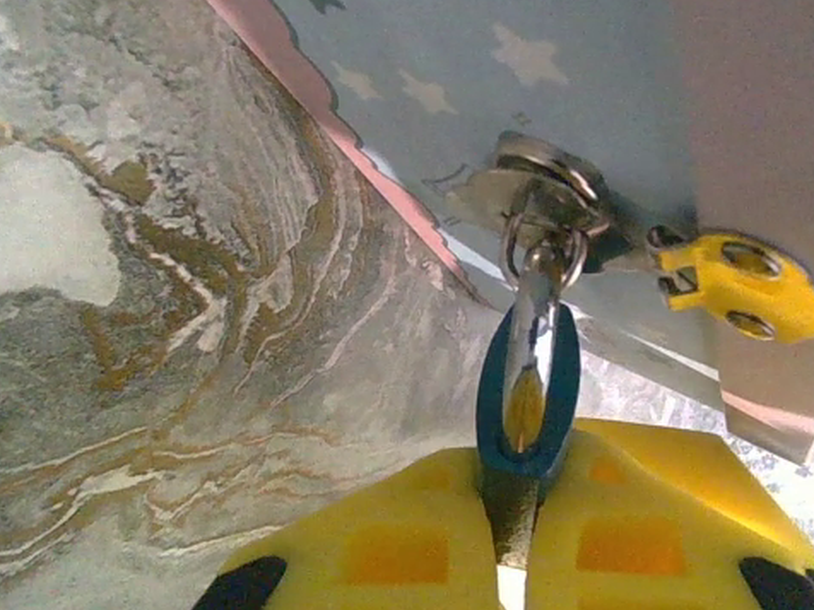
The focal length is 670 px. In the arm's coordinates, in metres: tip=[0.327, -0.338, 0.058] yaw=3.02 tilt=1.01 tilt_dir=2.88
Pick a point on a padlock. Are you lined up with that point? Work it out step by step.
Padlock: pixel (546, 185)
Going straight down, the gripper lands at: (302, 375)
Offset right in the picture ~ 0.010 m
Offset up in the picture ~ 0.043 m
Picture right, in the arm's axes = (cos(yaw), sin(yaw)) = (cos(3.02), sin(3.02)) = (-0.993, 0.121)
Picture up, in the arm's axes = (-sin(yaw), cos(yaw)) = (-0.121, -0.993)
Move = offset right * picture right + offset up * picture up = 0.010 * (-0.993, 0.121) + 0.043 * (-0.121, -0.993) = (-0.015, -0.041) m
New position = tip + move = (0.327, -0.338) + (-0.015, -0.041) = (0.312, -0.379) m
Distance to move = sqrt((-0.015)**2 + (-0.041)**2) = 0.044 m
Lined up (within 0.02 m)? 0.044 >= 0.02, so no
